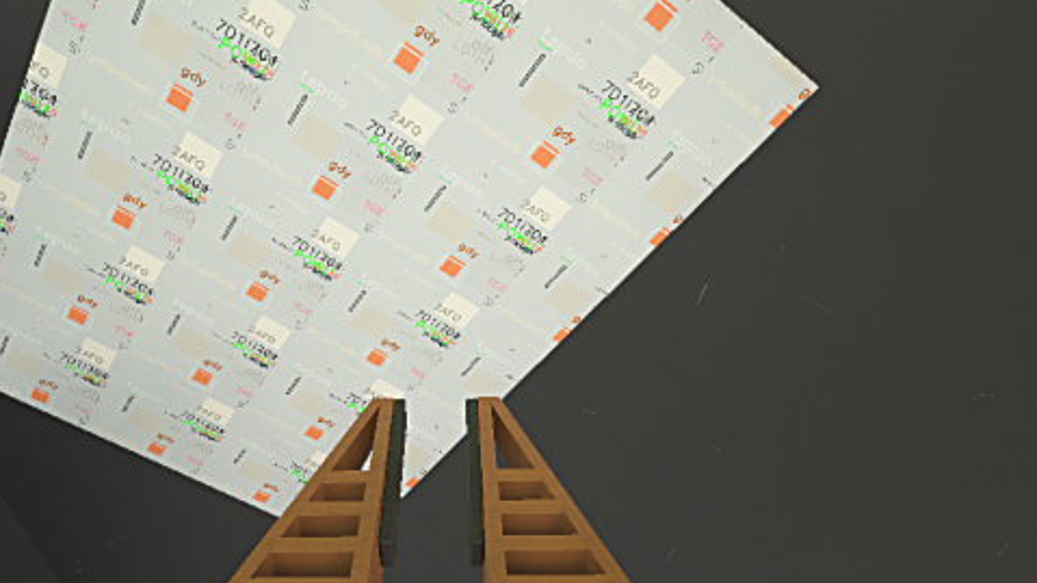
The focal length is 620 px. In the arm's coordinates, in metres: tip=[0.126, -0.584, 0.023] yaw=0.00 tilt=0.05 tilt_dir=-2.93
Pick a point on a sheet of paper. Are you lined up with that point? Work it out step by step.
Sheet of paper: pixel (334, 98)
Where the gripper would land: (459, 175)
Error right in the picture ≈ -0.041 m
Error up in the picture ≈ 0.027 m
Picture right, in the arm's axes = (cos(yaw), sin(yaw)) = (cos(0.00), sin(0.00)) = (1.000, 0.000)
Picture up, in the arm's axes = (-sin(yaw), cos(yaw)) = (0.000, 1.000)
Move = error right × picture right + error up × picture up = -0.041 × (1.000, 0.000) + 0.027 × (0.000, 1.000) = (-0.041, 0.027) m
New position = tip + move = (0.126, -0.584) + (-0.041, 0.027) = (0.085, -0.557) m
Length of the move = √((-0.041)² + 0.027²) = 0.049 m
Lined up (within 0.02 m)? 0.049 ≥ 0.02, so no
